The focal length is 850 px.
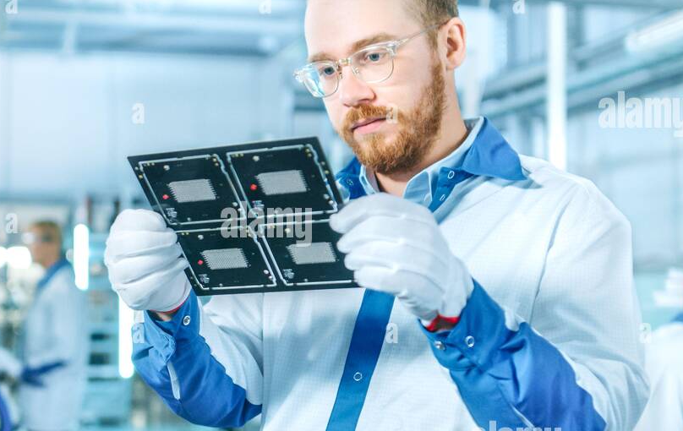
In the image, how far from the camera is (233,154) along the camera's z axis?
41.4 inches

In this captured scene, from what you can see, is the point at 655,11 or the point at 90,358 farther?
the point at 90,358

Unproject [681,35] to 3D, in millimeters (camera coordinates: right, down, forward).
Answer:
(1266, -671, 3362)

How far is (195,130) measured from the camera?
29.3 feet

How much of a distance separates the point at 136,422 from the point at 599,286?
7845mm

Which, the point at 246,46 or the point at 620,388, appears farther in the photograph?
the point at 246,46

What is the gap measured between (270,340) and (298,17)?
22.9ft

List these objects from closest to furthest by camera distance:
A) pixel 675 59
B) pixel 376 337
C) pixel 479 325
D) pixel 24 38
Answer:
1. pixel 479 325
2. pixel 376 337
3. pixel 675 59
4. pixel 24 38

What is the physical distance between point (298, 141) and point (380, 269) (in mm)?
175

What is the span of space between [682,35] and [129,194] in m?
5.17

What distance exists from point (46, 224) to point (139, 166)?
11.9 feet

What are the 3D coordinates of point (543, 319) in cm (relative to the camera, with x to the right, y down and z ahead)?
(27, 14, 118)

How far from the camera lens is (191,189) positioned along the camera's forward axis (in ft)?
3.64

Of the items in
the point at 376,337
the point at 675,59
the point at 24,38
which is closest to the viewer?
the point at 376,337

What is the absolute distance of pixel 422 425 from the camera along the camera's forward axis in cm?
119

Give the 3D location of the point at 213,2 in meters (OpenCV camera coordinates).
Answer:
(-1.26, -2.10, 8.45)

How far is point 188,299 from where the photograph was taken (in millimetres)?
1213

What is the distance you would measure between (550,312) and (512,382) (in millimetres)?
208

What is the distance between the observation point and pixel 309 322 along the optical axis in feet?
4.37

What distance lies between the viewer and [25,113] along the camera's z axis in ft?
27.4

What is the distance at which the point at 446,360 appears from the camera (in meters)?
1.01

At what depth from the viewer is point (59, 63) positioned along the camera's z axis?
8562 mm

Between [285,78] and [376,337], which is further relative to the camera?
[285,78]
